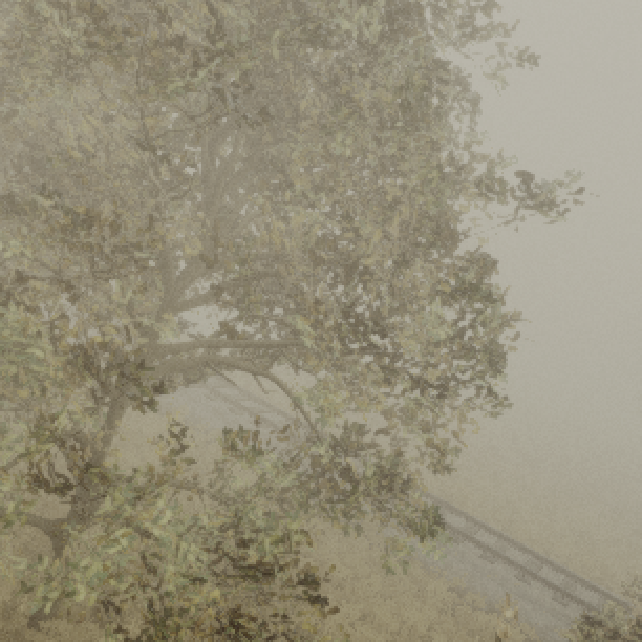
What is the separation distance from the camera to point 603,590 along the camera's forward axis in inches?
705

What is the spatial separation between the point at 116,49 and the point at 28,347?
3544 mm

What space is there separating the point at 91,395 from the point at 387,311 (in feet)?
11.4

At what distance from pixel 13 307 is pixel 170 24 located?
3.44 meters

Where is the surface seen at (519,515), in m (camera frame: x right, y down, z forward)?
(7.20, 6.83, 23.94)

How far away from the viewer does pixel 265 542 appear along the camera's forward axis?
26.1ft

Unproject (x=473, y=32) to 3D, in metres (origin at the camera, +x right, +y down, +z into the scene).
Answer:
(1.92, -3.60, 7.92)

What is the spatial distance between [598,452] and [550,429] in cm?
344

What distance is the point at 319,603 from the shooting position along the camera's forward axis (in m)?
7.66

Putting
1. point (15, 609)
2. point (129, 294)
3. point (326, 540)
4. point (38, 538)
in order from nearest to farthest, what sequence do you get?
point (129, 294), point (15, 609), point (38, 538), point (326, 540)

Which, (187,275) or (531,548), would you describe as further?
(531,548)

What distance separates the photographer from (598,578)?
65.8 ft

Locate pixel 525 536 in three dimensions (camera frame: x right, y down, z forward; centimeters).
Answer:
(634, 648, 2049)

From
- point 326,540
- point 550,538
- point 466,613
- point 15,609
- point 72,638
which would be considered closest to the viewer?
point 72,638

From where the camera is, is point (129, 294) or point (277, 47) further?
point (129, 294)

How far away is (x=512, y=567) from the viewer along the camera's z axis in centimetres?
1762

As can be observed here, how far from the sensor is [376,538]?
17143mm

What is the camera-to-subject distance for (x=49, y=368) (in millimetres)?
7703

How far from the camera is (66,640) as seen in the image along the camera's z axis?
10.3 m

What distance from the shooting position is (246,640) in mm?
7887

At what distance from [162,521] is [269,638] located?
1917 millimetres

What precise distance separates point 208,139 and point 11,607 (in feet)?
24.3

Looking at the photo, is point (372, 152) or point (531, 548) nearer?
point (372, 152)
